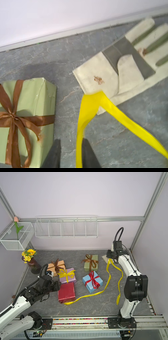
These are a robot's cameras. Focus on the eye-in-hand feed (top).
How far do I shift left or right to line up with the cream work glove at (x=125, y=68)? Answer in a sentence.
Centering the tool tip on the cream work glove at (x=125, y=68) calls for a sideways translation of 13.3 centimeters right.
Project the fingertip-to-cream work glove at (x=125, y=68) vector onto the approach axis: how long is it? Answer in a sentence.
The approach depth from the fingertips to the cream work glove at (x=125, y=68) is about 19.7 centimeters.
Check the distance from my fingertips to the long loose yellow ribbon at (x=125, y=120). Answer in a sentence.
The gap between the jaw tips and the long loose yellow ribbon at (x=125, y=120) is about 20.1 centimeters.
